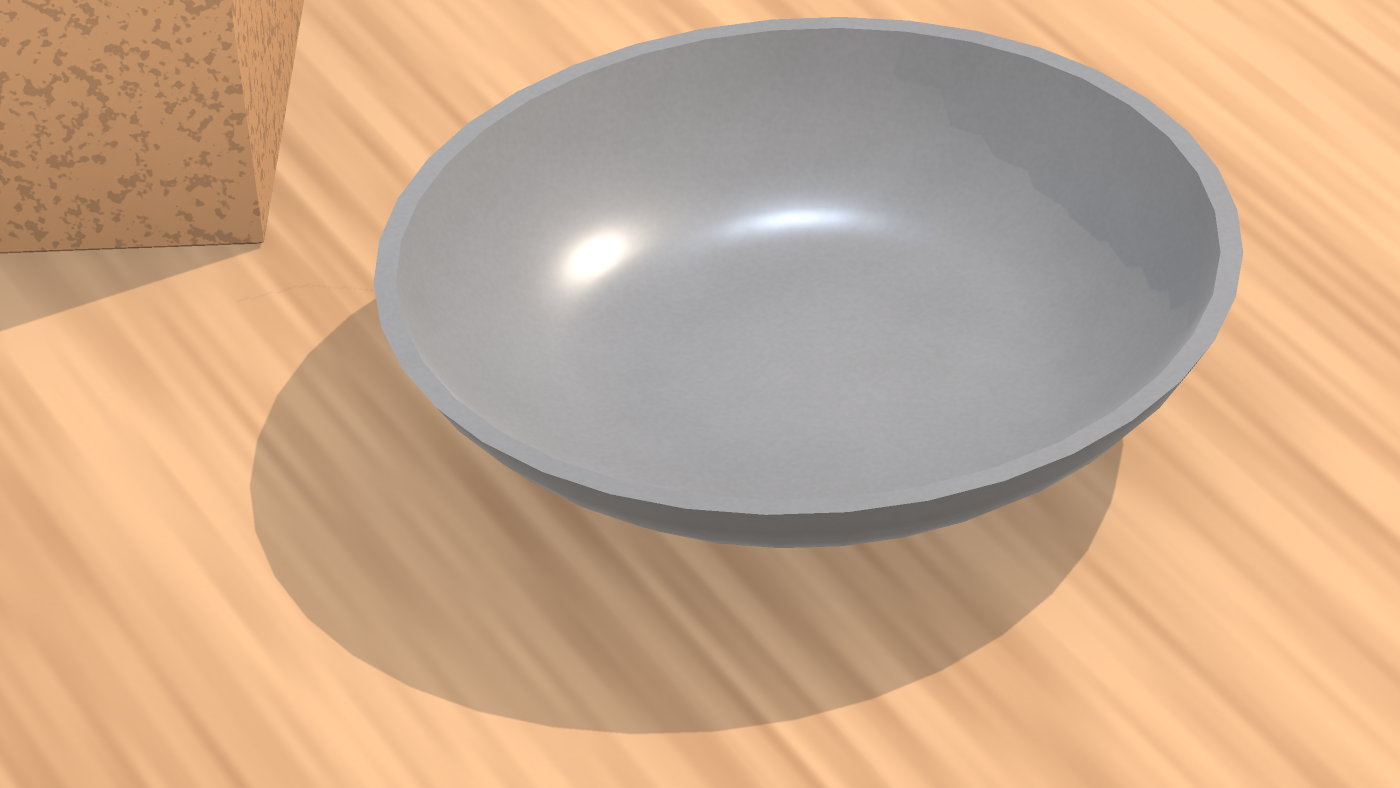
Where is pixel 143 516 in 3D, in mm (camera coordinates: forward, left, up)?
(590, 75, -16)

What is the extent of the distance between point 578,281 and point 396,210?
0.100ft

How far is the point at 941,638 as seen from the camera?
0.561 metres

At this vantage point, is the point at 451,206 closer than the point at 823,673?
No

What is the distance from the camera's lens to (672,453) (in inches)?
23.16

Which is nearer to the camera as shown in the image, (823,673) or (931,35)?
(823,673)

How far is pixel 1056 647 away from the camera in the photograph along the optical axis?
1.830 ft

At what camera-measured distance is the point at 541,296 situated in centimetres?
61.2

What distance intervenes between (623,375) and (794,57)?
60mm

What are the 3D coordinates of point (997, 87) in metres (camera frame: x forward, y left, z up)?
(0.626, -0.042, 0.043)

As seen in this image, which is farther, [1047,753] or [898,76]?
[898,76]

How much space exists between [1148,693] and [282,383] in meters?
0.136

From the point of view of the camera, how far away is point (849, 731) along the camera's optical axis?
54.7 cm

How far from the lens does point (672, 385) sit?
1.970 ft

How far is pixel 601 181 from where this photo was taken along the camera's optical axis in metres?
0.625

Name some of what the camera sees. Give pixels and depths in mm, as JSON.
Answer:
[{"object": "bowl", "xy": [808, 277], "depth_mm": 619}]

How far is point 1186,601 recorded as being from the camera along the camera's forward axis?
56.4 cm

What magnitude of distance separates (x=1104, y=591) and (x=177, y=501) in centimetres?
12.5
